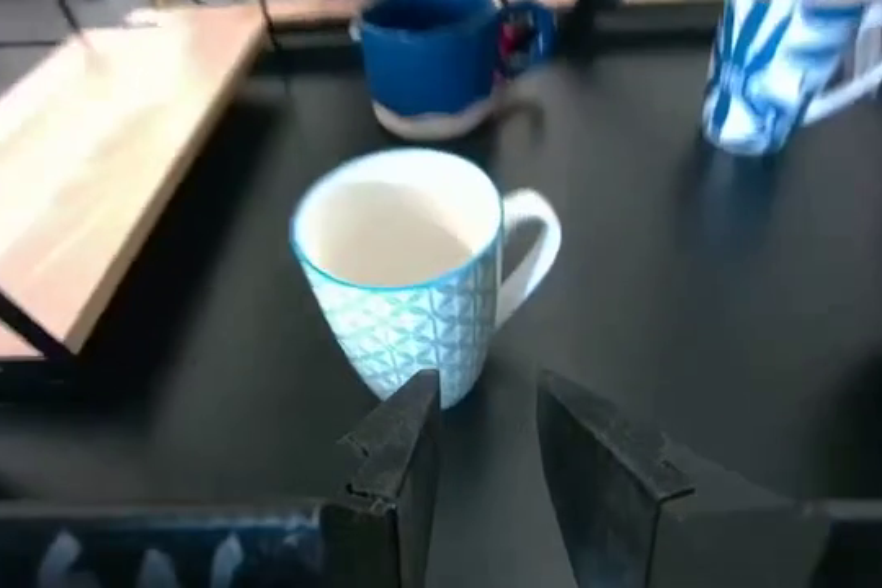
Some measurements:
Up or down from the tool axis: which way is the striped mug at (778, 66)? up
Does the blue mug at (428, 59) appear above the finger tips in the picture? yes
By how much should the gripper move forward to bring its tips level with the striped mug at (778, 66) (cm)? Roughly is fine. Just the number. 27
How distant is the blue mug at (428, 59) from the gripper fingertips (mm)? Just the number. 330
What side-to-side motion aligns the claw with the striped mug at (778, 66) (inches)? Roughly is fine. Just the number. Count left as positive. -8
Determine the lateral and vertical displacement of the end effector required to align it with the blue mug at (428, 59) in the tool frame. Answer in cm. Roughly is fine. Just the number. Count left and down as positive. 2, -9
